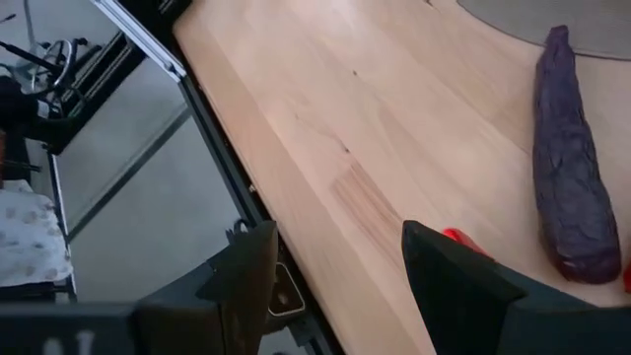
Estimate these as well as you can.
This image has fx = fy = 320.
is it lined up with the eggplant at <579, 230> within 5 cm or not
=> Nope
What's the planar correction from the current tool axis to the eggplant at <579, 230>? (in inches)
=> right 5.1; down 1.2
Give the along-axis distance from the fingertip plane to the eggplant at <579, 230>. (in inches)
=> 2.1
